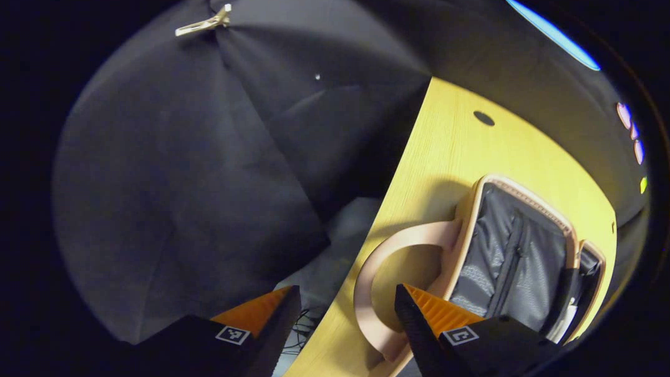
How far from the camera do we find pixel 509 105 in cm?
33.2

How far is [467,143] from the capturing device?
31.0 centimetres

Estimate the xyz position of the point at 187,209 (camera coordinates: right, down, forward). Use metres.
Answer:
(-0.287, 0.039, 0.311)

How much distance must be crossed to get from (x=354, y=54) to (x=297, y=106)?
0.183m

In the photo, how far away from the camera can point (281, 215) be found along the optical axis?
48.1 centimetres

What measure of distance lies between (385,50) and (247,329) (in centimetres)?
52.9

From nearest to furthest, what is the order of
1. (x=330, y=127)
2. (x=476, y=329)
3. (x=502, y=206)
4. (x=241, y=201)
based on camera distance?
(x=476, y=329), (x=502, y=206), (x=241, y=201), (x=330, y=127)

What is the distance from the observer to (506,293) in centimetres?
12.7

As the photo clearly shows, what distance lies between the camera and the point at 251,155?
35.7cm

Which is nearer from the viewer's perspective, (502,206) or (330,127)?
(502,206)

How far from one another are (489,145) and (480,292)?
0.325 metres

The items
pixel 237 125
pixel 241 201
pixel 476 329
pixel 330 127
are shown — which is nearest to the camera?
pixel 476 329

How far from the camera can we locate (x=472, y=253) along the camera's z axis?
154mm

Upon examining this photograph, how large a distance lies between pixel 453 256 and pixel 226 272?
1.804ft

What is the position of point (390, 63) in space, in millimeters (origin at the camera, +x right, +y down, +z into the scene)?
(121, -341, 378)

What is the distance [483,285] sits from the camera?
0.138 meters

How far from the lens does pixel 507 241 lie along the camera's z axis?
0.520ft

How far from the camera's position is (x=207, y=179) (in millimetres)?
320

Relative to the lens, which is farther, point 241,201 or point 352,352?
point 241,201

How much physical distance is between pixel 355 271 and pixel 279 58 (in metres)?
0.409

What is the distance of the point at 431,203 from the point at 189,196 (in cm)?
40.8

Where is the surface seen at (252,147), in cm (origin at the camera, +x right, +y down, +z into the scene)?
(-15.6, -8.8, 35.1)
